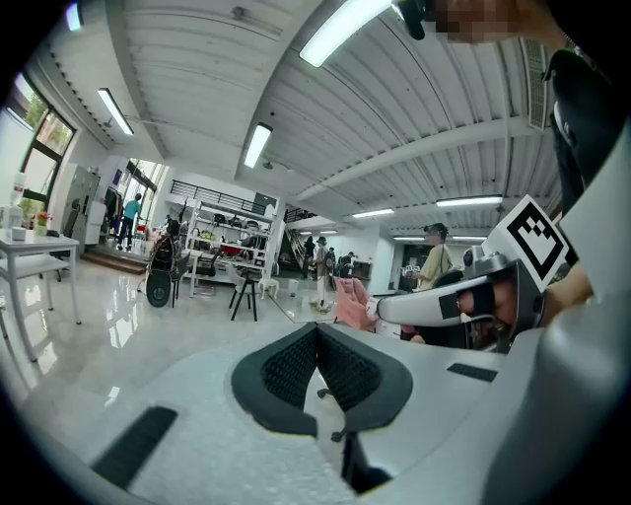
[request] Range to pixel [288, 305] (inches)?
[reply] 118.7 inches, roughly.
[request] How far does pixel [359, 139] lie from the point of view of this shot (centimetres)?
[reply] 186.2 centimetres.
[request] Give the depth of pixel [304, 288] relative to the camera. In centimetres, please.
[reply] Its depth is about 495.2 centimetres.
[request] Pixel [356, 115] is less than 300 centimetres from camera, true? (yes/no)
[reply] yes
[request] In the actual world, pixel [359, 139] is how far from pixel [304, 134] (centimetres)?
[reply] The distance is about 84.4 centimetres.
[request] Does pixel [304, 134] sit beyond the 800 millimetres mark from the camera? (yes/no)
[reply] yes
